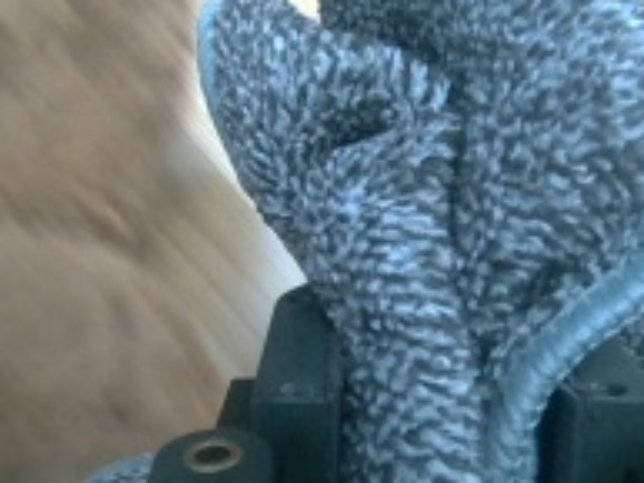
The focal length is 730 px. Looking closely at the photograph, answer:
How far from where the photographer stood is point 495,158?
0.09 metres

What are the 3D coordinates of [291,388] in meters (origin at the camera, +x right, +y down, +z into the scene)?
(-0.003, 0.016, 0.077)

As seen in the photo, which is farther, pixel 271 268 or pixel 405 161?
pixel 271 268

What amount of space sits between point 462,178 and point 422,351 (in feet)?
0.07

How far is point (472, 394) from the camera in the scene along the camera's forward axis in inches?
3.05

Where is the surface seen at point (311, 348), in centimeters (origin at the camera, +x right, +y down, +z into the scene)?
(-0.1, 1.3, 8.5)

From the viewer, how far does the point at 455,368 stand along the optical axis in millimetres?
78

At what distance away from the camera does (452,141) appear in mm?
89

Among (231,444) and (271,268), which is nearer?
(231,444)

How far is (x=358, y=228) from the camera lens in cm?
8.6

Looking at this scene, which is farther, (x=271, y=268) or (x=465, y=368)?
(x=271, y=268)

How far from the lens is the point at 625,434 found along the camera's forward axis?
0.07 m

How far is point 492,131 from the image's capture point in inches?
3.36

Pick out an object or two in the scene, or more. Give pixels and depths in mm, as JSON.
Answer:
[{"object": "grey cloth", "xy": [472, 231], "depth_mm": 85}]

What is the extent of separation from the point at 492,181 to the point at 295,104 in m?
0.03

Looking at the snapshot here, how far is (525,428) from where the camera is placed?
78mm

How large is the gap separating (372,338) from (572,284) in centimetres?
2.3
